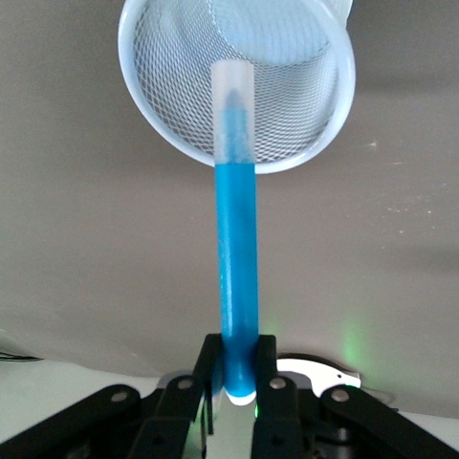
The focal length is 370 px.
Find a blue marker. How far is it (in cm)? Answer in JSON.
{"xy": [231, 76], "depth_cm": 12.5}
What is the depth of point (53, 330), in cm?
77.2
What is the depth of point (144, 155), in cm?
31.8
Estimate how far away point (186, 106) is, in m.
0.17
